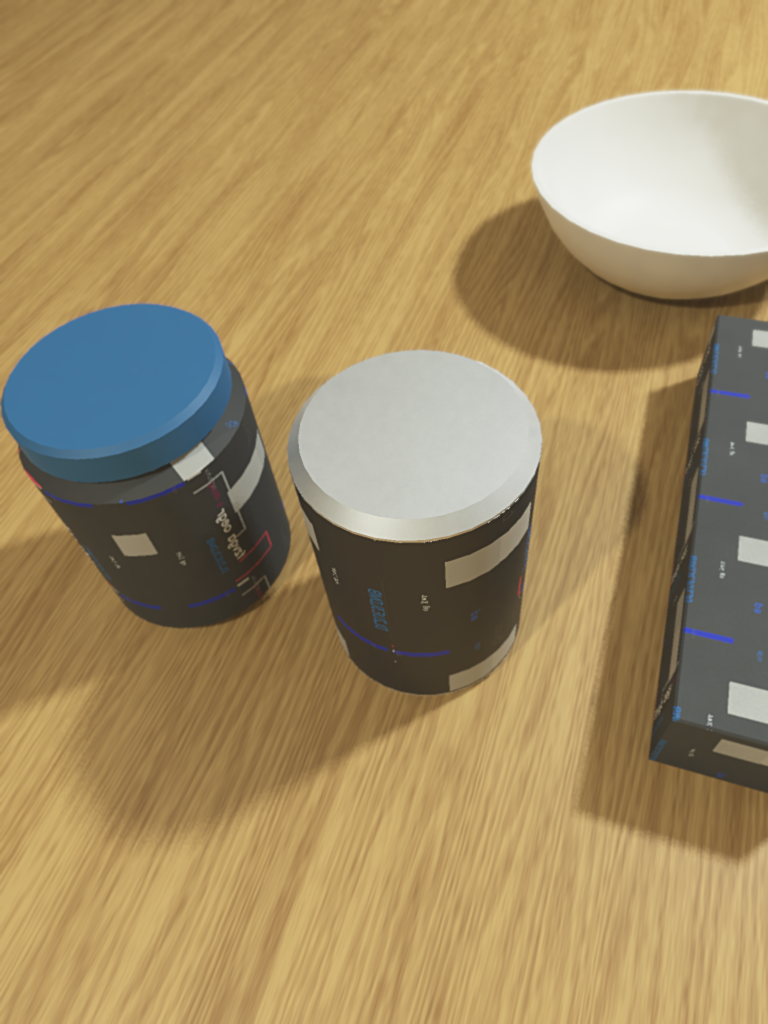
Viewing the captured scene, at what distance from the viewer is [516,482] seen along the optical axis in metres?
0.20

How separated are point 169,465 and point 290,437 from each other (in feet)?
0.14

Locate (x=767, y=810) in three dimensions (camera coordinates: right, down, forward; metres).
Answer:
(0.127, 0.099, 0.241)

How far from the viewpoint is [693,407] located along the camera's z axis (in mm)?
348

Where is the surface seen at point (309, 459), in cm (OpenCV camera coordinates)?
(-2.1, -1.5, 20.5)

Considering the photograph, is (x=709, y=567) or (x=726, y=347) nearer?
(x=709, y=567)

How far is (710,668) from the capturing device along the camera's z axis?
23.3 cm

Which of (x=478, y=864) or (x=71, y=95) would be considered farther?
(x=71, y=95)

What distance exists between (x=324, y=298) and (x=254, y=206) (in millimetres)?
120

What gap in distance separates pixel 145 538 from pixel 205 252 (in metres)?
0.29

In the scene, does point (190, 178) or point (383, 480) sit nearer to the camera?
point (383, 480)

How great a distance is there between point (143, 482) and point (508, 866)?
0.17m

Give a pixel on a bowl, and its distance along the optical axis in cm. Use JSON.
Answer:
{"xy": [662, 191], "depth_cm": 44.4}

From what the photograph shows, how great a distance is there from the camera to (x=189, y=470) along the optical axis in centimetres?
23.3

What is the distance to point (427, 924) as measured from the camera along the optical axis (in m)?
0.23

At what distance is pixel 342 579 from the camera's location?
0.729 feet

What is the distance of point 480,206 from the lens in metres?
0.47

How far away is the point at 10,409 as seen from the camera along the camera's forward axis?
0.23m
